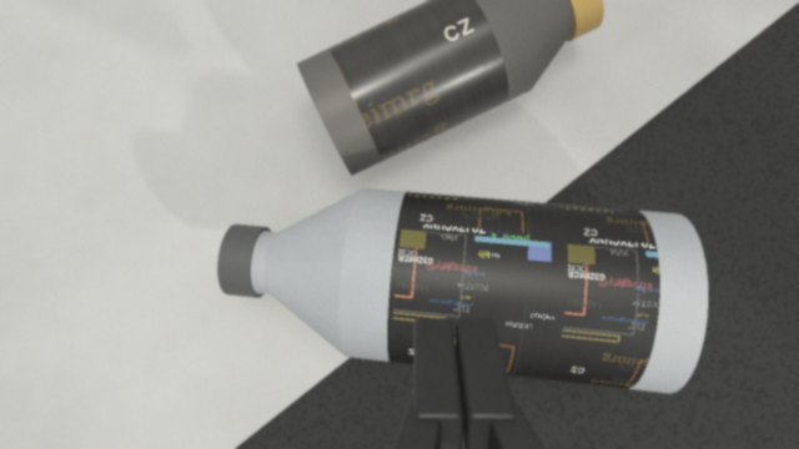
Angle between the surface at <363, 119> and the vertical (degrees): 54°
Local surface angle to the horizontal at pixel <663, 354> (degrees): 35°
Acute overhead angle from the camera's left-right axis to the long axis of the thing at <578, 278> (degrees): 6°
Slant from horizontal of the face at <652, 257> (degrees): 21°
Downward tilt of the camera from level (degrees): 79°
